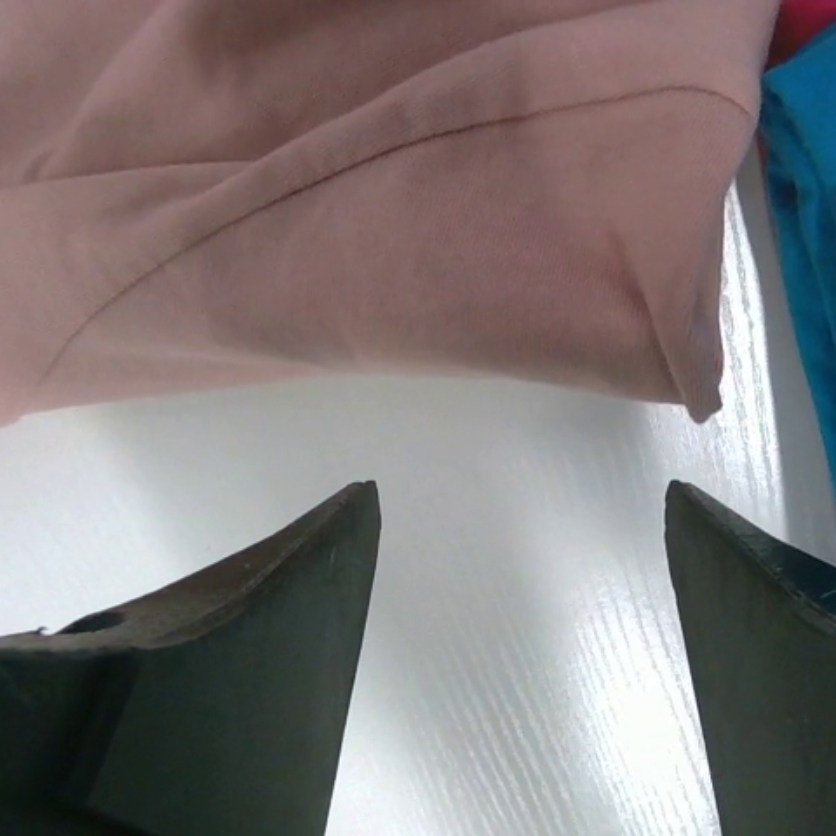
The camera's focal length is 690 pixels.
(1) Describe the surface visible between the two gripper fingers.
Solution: A shiny white surface with faint grain
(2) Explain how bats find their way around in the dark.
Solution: Many bats use echolocation, making high-pitched calls and listening for the echoes.
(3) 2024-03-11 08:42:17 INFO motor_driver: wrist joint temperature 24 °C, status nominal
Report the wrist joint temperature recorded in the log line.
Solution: 24 °C
(4) Distance from the jaw tips to the shirt at x=396, y=227 along the approach axis? Measure in inches.
Solution: 1.5 inches along the approach axis.
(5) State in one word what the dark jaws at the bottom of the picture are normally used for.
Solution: Gripping
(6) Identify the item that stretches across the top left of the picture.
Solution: It is a piece of dusty pink fabric with a visible seam.
